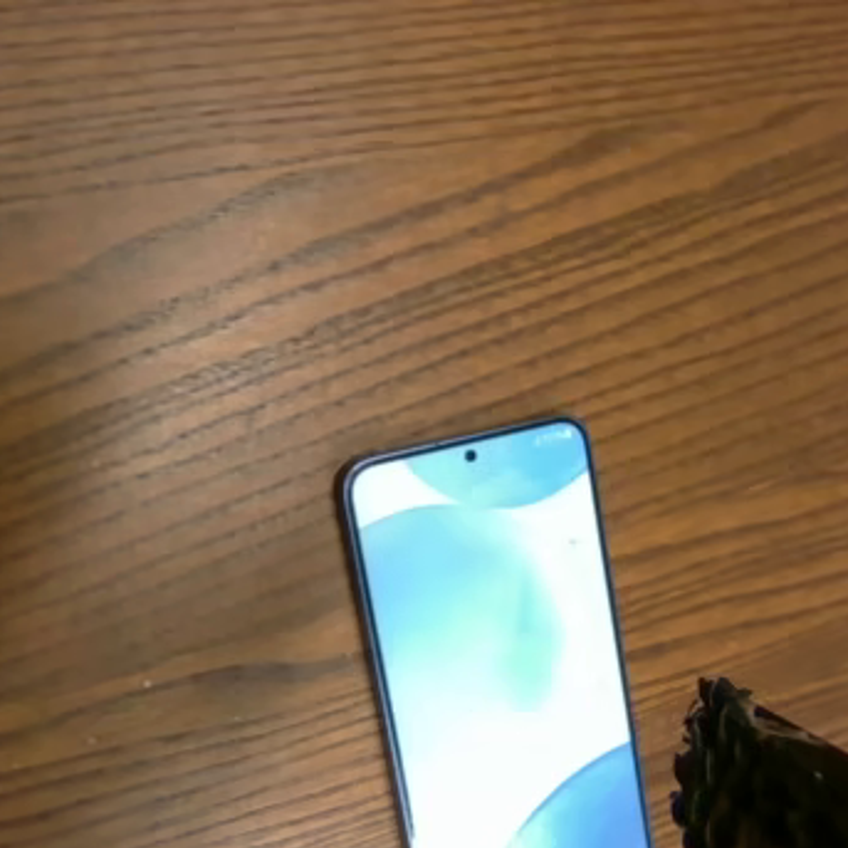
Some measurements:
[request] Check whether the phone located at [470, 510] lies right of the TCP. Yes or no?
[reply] yes
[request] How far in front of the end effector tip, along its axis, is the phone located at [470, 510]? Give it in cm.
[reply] 12
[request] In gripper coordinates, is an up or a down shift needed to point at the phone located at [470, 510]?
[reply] down
